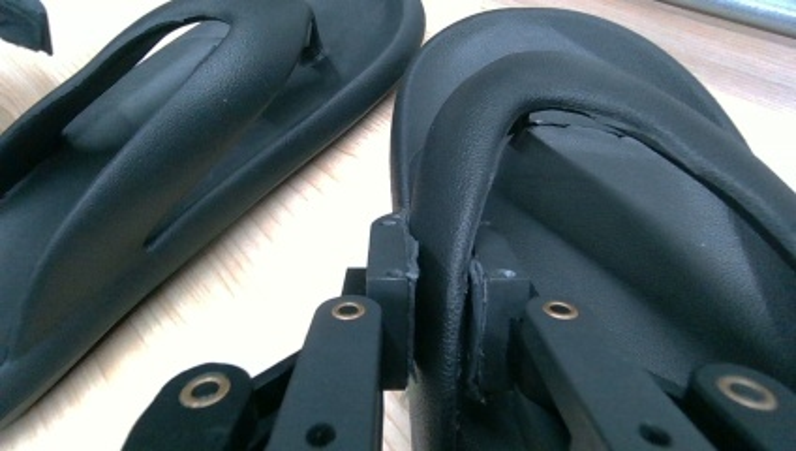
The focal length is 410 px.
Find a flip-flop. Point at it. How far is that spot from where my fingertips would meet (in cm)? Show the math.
Where the fingertips would meet: pixel (429, 249), depth ≈ 11.2 cm
Flip-flop: pixel (153, 147), depth ≈ 13.0 cm
Forward = object depth − fingertip depth = 13.0 − 11.2 = 1.8 cm
Right of the fingertips ≈ -8.7 cm
Down from the fingertips ≈ -3.1 cm
Straight-line distance = √(forward² + right² + down²) = √(1.8² + (-8.7)² + (-3.1)²) = 9.4 cm
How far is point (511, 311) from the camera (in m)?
0.07
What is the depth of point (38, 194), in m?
0.17
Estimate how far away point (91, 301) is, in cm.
14.7
